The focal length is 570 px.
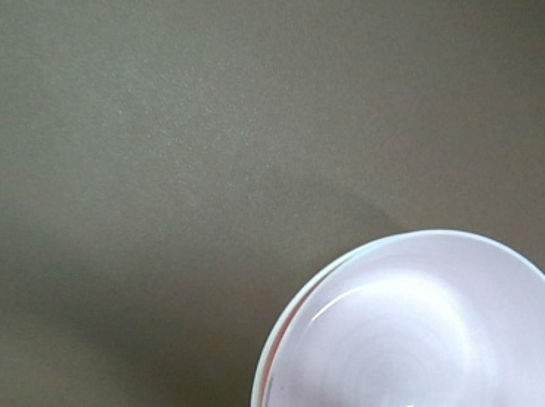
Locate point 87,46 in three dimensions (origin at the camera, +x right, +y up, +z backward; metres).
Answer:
(-0.069, 0.059, -0.227)

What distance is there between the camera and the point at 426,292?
0.726 feet

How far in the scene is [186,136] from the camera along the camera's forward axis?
0.229 m

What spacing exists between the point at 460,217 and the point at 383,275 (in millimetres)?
46

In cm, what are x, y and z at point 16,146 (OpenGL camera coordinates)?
(-9.4, 2.1, -22.4)

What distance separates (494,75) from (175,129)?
0.135 meters

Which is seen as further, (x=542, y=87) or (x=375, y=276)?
(x=542, y=87)

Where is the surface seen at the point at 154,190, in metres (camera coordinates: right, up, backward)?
(-0.045, 0.005, -0.227)

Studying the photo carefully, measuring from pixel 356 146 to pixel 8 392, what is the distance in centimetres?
16.3

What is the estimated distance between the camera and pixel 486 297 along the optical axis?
20.9 centimetres

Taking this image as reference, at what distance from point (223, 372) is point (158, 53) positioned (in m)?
0.127

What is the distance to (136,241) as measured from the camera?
22.6 cm

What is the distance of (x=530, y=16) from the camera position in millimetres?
240

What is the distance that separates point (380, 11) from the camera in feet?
0.774

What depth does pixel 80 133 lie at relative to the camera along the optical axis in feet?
0.741

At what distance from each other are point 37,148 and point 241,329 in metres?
0.103

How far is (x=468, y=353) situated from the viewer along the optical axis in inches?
8.67

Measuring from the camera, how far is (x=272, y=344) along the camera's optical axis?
0.215m

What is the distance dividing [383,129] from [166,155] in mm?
87
